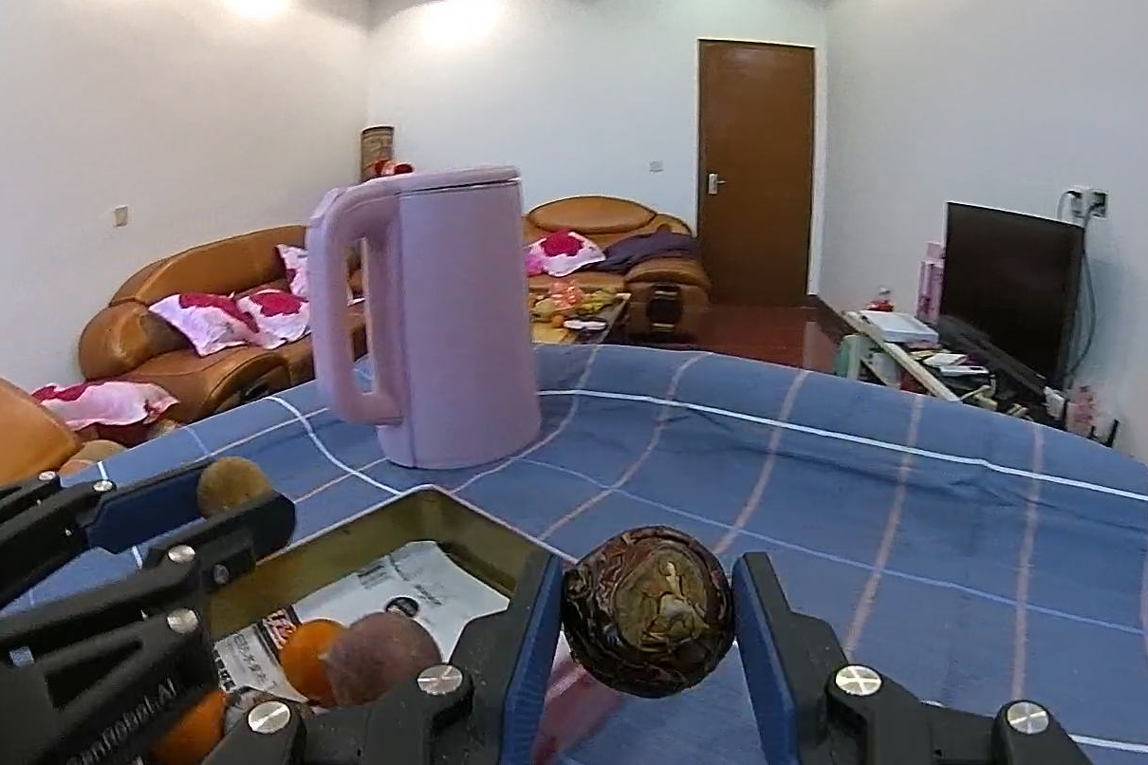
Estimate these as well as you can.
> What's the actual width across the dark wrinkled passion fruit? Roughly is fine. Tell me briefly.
To grasp the dark wrinkled passion fruit, the gripper must open about 0.04 m.
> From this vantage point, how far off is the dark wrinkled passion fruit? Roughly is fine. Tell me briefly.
The dark wrinkled passion fruit appears at a camera distance of 0.11 m.
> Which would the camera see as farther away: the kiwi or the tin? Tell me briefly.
Of the kiwi and the tin, the one sitting further away is the tin.
